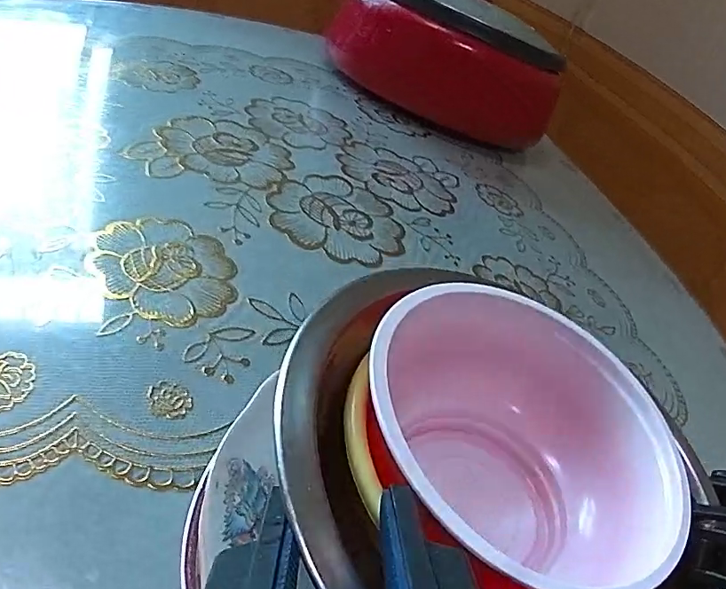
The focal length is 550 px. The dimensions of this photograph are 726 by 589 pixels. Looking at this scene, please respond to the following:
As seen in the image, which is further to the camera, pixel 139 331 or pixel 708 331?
pixel 708 331

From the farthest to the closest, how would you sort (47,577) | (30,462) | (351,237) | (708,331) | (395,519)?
(708,331)
(351,237)
(30,462)
(47,577)
(395,519)

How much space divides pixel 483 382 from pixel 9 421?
0.194 m

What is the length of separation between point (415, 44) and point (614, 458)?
0.541 metres

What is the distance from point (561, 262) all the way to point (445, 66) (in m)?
0.267

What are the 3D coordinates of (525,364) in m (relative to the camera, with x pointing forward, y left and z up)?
(0.193, -0.060, -0.025)

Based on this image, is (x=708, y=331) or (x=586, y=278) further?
(x=708, y=331)

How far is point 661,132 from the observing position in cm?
131.8

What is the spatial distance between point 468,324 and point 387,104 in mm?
529

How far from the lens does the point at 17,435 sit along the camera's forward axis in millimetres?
188

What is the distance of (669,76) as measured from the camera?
1.284 metres

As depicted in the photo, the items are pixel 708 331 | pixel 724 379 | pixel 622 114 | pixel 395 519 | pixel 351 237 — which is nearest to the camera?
pixel 395 519

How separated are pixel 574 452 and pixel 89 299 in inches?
9.37

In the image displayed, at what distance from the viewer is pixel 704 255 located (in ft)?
3.927

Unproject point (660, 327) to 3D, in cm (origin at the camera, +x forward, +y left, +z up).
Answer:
(49.1, -30.0, -2.6)

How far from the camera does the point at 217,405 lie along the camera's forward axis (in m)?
0.240

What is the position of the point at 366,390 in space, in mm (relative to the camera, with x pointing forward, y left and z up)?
(140, -1, -25)

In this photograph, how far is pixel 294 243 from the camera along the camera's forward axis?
0.356 m

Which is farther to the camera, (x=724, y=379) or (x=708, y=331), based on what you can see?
(x=708, y=331)

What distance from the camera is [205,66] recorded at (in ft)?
1.816

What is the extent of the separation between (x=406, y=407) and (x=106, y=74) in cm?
46.9

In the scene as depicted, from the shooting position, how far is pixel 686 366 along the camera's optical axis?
457 mm

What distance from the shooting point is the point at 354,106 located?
0.601 metres
